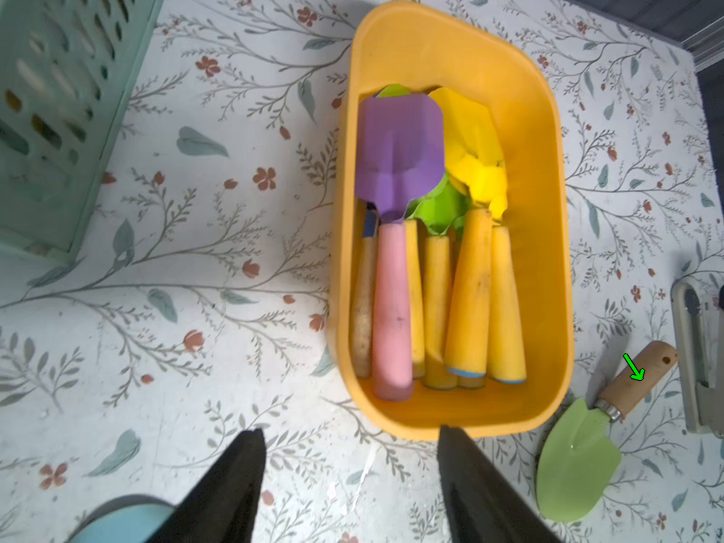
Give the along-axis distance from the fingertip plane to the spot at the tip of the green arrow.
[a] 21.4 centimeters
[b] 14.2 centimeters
b
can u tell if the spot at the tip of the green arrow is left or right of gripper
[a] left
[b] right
b
